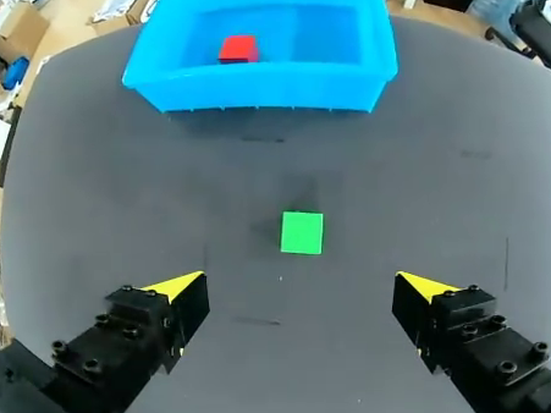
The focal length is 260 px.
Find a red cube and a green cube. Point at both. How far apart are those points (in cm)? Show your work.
Red cube: pixel (238, 48), depth ~ 20.9 cm
Green cube: pixel (302, 232), depth ~ 18.2 cm
Difference in the image plane ~ 17.2 cm
Depth difference = 20.9 - 18.2 = 2.7 cm
Total distance = sqrt(difference in the image plane**2 + depth difference**2) = sqrt(17.2**2 + 2.7**2) = 17.4 cm
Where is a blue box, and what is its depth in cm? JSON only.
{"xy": [262, 92], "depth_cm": 20.1}
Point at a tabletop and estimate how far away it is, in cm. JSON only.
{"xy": [485, 207], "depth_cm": 21.4}
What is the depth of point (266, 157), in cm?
22.1
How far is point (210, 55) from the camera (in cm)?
24.3
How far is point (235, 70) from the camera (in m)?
0.16
